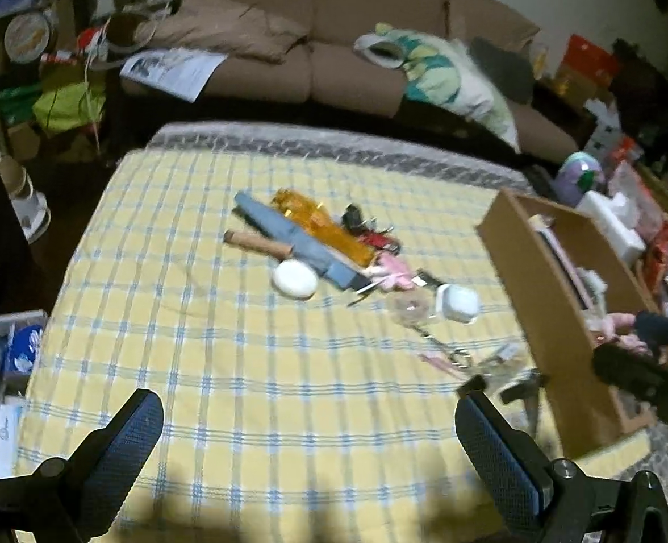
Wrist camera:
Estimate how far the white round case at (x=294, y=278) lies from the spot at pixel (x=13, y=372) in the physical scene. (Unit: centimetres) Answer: I'd say 47.3 centimetres.
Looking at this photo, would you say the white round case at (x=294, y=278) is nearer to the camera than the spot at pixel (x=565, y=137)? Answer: yes
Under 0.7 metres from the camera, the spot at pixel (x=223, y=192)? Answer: yes
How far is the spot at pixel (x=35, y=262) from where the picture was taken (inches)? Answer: Around 29.0 inches.
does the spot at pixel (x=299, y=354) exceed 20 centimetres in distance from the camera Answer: yes
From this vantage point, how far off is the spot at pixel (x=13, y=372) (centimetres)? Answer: About 35.5 centimetres.
